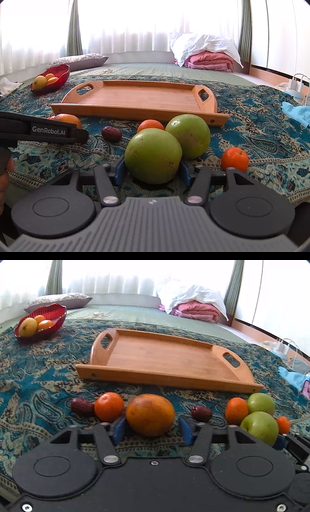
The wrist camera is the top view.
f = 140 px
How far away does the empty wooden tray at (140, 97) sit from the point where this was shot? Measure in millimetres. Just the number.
363

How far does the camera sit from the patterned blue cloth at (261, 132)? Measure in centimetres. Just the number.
23.2

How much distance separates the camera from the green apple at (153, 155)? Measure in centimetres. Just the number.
10.8

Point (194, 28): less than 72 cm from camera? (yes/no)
No

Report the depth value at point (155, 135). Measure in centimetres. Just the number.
11.7

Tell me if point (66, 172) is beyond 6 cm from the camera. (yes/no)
Yes

